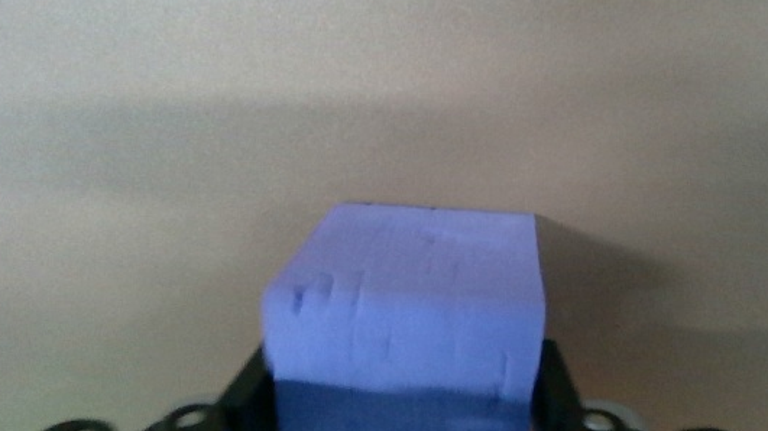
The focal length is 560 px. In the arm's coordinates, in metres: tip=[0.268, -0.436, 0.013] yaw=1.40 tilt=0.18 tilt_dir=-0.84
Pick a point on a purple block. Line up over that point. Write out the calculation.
Purple block: at (404, 314)
Where the gripper would land: (410, 380)
Error right in the picture ≈ 0.006 m
Error up in the picture ≈ 0.041 m
Picture right, in the arm's axes = (cos(yaw), sin(yaw)) = (cos(1.40), sin(1.40)) = (0.170, 0.985)
Picture up, in the arm's axes = (-sin(yaw), cos(yaw)) = (-0.985, 0.170)
Move = error right × picture right + error up × picture up = 0.006 × (0.170, 0.985) + 0.041 × (-0.985, 0.170) = (-0.039, 0.013) m
Goal = tip + move = (0.268, -0.436) + (-0.039, 0.013) = (0.229, -0.423) m
Length of the move = √((-0.039)² + 0.013²) = 0.041 m
Lined up already (within 0.02 m)? 0.041 ≥ 0.02, so no
